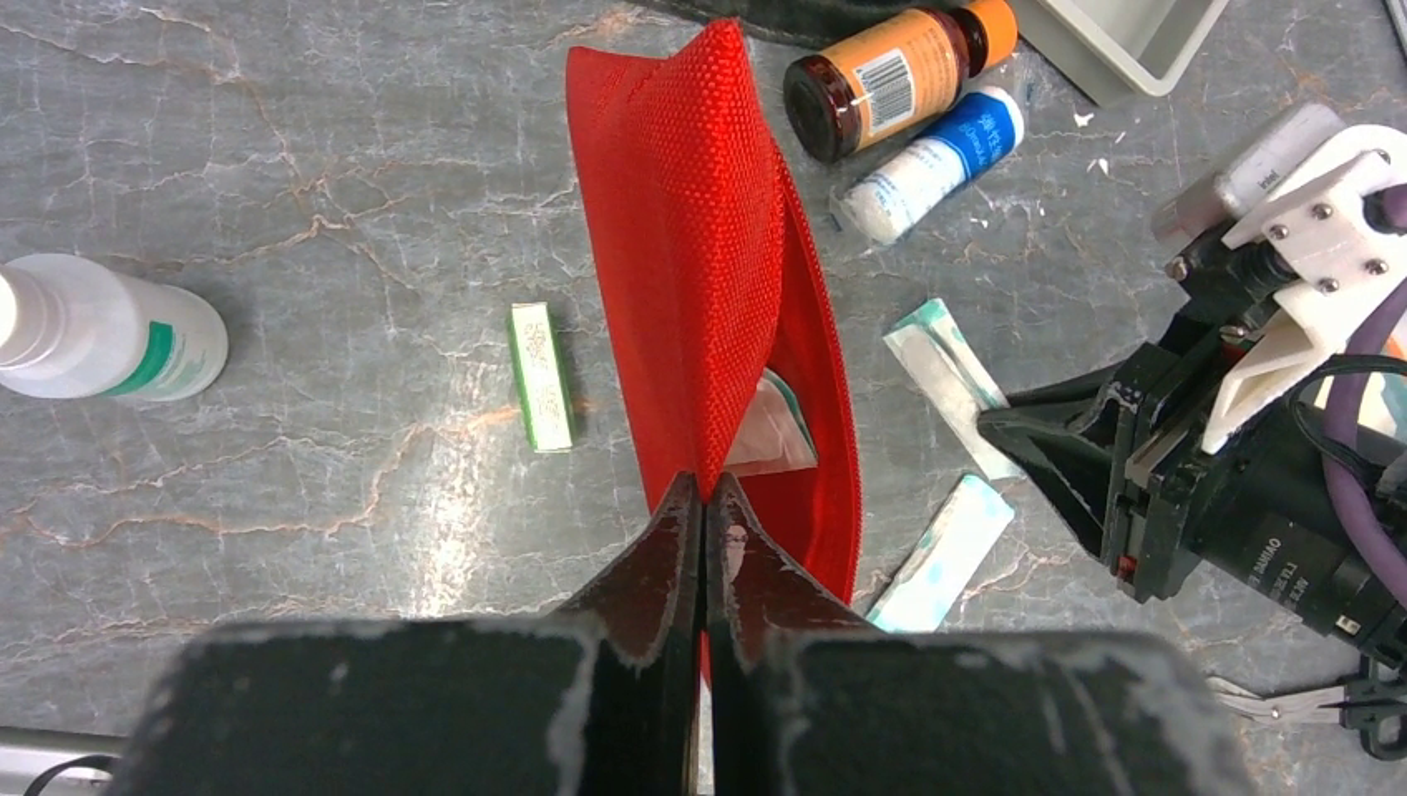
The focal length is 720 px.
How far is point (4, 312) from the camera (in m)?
0.19
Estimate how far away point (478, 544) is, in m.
0.31
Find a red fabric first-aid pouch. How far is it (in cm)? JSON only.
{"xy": [715, 299], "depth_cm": 11.3}
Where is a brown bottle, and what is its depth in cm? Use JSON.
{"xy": [861, 90], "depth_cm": 28.6}
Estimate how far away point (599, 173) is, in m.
0.13
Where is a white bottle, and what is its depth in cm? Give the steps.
Position in the image: (105, 332)
Edge pixels: (111, 396), (114, 275)
Apparent size = √((114 − 111)² + (396 − 275)²) = 121 px
Physical size ≈ 4.0 cm
Depth = focal length × physical size ÷ apparent size = 720 × 4.0 ÷ 121 = 23.8 cm
